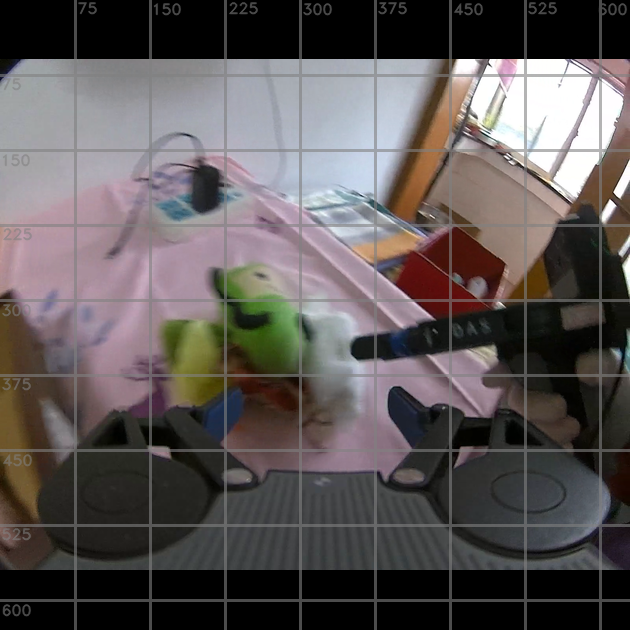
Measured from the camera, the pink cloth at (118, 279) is 13 inches away.
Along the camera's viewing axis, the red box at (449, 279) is 20 inches out.
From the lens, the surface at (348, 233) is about 28 inches away.
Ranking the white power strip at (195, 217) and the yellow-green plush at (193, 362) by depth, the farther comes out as the white power strip.
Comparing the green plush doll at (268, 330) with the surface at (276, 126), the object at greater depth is the surface at (276, 126).
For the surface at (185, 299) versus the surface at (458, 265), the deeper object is the surface at (458, 265).
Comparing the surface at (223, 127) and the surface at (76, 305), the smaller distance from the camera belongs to the surface at (76, 305).
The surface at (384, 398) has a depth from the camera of 12 inches.
